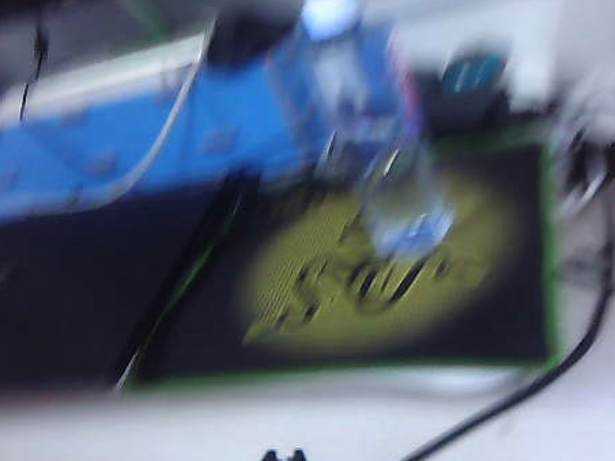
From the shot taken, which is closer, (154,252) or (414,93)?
(154,252)

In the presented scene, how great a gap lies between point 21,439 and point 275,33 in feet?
1.359

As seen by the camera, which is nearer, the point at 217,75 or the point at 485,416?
the point at 485,416

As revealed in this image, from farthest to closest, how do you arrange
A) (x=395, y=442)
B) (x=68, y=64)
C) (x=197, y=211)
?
(x=68, y=64) > (x=197, y=211) > (x=395, y=442)

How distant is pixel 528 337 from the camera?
1.059 feet

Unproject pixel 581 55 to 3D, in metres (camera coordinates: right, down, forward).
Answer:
(0.297, -0.190, 0.654)

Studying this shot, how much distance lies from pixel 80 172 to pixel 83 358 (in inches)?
13.44

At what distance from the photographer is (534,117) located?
50.0 cm

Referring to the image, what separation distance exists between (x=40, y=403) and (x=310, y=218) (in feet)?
0.897

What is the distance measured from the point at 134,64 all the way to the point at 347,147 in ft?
1.217

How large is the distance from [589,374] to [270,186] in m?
0.335

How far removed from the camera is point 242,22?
58.5 cm

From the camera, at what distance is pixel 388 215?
414 millimetres

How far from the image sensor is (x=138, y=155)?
671 mm

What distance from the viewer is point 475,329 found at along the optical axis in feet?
1.121

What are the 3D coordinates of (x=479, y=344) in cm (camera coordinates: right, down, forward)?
(9.3, 6.2, 33.2)

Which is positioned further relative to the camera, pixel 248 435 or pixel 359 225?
pixel 359 225

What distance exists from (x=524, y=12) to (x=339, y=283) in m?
0.410

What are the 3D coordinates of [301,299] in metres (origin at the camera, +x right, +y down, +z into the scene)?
(-0.004, 0.048, 0.428)

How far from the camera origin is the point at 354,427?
1.327 feet

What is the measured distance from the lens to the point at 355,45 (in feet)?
1.165

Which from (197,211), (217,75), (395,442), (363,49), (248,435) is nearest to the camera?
(363,49)

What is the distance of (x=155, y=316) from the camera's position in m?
0.458
